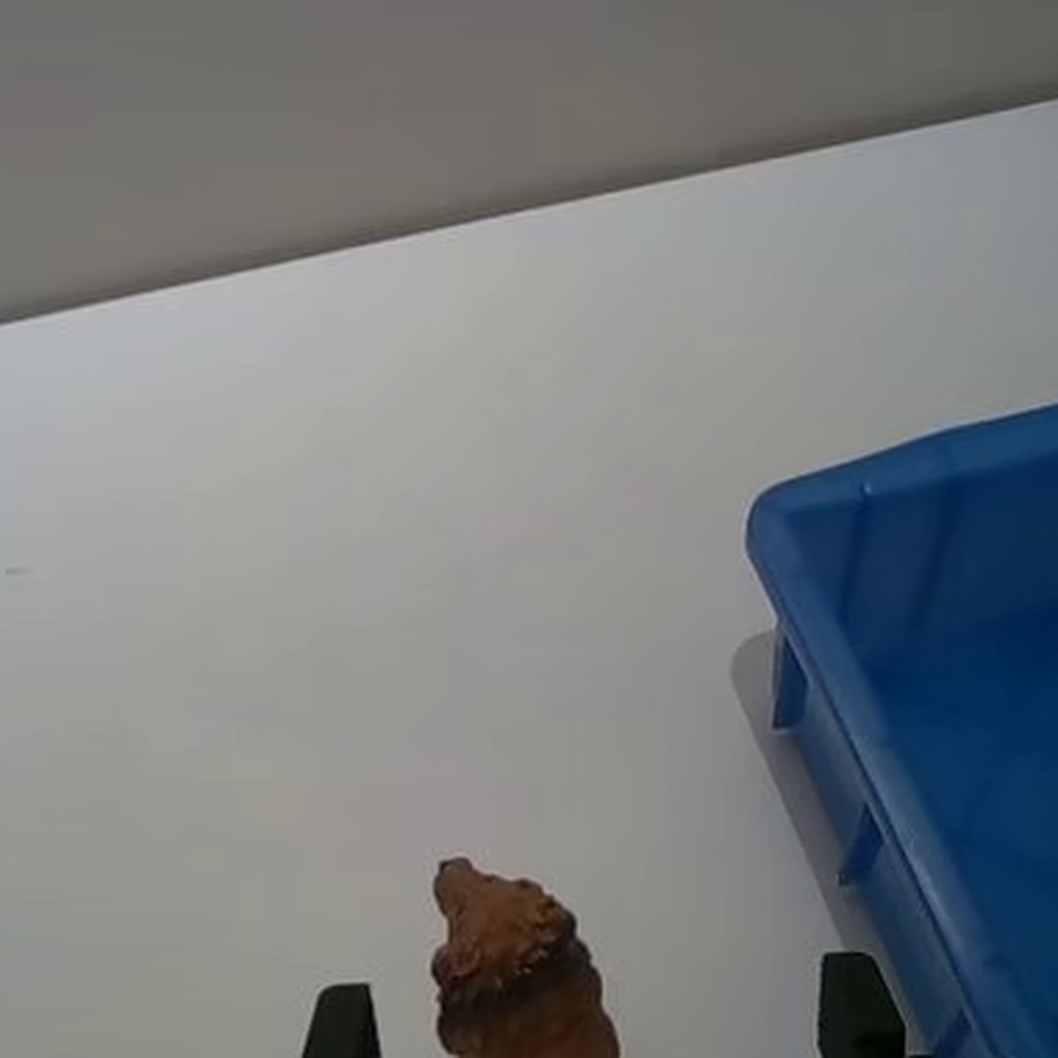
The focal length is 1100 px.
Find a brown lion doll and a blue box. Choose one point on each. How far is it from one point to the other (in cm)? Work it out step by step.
Brown lion doll: pixel (529, 1034), depth: about 20.8 cm
Blue box: pixel (1042, 609), depth: about 31.2 cm
Difference across the image: about 16.8 cm
Depth difference = 31.2 - 20.8 = 10.4 cm
Total distance = sqrt(difference across the image^2 + depth difference^2) = sqrt(16.8^2 + 10.4^2) = 19.8 cm
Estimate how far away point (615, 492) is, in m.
0.362
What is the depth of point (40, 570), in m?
0.366
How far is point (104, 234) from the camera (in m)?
0.443
